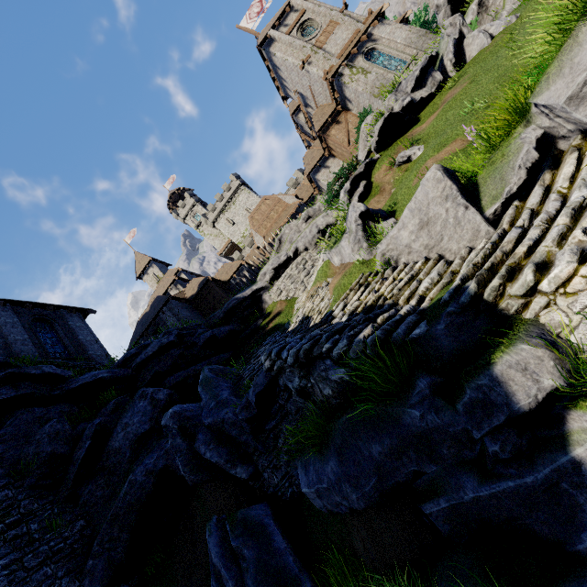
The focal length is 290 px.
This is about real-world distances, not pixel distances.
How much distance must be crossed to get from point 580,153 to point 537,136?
0.70 metres

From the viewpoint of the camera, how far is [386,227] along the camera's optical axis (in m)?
9.20

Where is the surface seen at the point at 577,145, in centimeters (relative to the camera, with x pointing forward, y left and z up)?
(487, -471, 246)

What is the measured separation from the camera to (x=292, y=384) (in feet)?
20.8

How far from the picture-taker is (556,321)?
3137 mm

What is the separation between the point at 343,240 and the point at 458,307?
6.64 m

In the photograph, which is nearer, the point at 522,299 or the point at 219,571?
the point at 522,299

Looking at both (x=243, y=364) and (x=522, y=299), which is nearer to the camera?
(x=522, y=299)

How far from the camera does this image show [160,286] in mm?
36938

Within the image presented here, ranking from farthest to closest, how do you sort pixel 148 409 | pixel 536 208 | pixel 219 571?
pixel 148 409
pixel 219 571
pixel 536 208

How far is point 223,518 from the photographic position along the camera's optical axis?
841 centimetres

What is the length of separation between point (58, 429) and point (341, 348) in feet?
45.2

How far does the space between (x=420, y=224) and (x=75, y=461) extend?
1509cm

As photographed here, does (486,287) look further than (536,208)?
No

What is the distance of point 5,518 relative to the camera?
381 inches

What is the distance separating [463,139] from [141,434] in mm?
16125

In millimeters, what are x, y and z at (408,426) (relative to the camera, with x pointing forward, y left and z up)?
(3406, -1336, -1538)

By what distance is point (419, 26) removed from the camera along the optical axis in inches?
1102

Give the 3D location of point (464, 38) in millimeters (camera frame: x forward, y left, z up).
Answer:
(13609, -7932, 11802)

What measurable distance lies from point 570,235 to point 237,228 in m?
57.0

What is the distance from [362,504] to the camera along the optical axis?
13.6ft

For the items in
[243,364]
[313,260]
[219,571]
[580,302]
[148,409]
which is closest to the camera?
[580,302]

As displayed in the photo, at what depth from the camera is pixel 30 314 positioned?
734 inches
